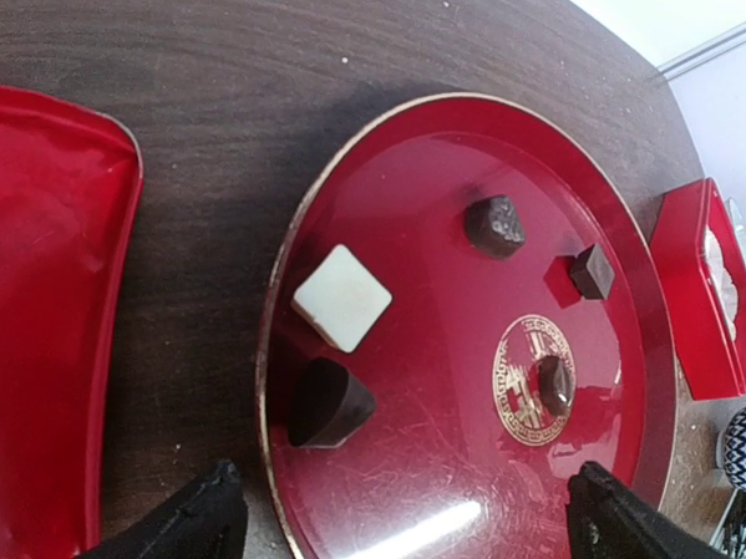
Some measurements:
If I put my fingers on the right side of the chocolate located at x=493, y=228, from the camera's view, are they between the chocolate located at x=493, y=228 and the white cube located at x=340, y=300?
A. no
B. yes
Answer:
A.
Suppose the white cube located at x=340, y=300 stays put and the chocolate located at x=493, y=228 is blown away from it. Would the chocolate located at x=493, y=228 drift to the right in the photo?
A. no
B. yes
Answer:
B.
